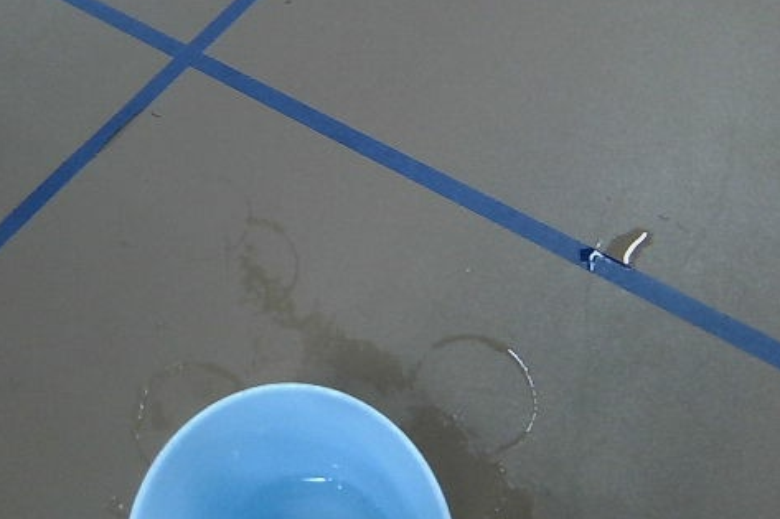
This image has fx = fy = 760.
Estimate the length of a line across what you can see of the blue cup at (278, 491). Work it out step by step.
Actual size ≈ 7.5 cm
Opposite edges: (137, 491), (442, 491)
Size in pixels = 442 − 137 = 305 px
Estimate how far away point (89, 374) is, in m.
0.291
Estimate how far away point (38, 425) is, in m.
0.282
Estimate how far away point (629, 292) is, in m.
0.286
